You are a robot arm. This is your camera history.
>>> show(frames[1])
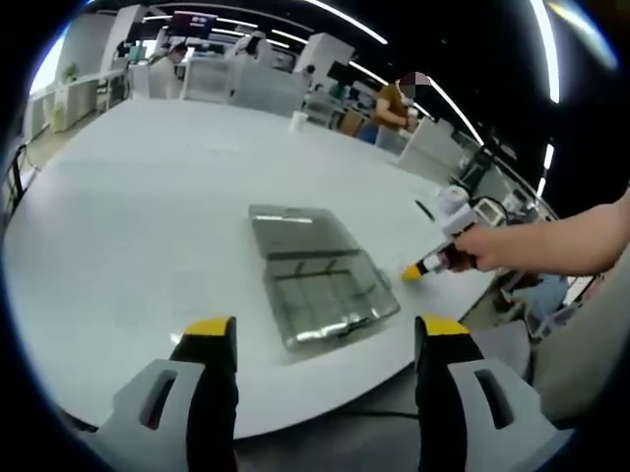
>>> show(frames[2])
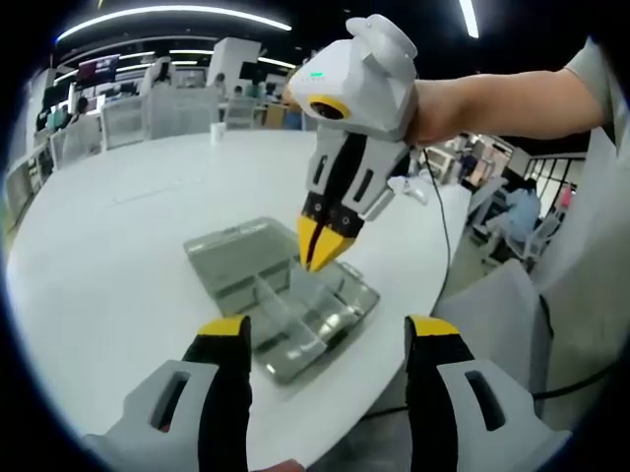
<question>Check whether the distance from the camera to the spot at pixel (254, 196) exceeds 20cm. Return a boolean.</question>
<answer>true</answer>
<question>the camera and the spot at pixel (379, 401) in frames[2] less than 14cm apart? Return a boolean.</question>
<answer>false</answer>
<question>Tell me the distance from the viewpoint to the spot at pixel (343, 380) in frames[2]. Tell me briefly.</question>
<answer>It's 19.0cm away.</answer>
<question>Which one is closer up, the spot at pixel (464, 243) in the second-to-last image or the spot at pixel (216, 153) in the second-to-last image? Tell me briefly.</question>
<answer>Closer: the spot at pixel (464, 243) in the second-to-last image</answer>
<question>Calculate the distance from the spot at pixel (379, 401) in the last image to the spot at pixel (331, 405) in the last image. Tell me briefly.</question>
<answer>7.5cm</answer>
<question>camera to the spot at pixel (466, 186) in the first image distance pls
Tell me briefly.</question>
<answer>Roughly 167.6cm.</answer>
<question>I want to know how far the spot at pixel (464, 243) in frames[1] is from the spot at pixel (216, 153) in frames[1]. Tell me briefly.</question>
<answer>About 57.9cm apart.</answer>
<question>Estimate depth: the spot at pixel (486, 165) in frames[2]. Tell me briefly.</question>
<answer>Somewhere near 376.3cm.</answer>
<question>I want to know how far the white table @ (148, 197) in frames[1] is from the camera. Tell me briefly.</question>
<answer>Depth: 27.1cm.</answer>
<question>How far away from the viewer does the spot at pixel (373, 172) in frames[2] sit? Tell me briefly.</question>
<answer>About 15.3cm from the camera.</answer>
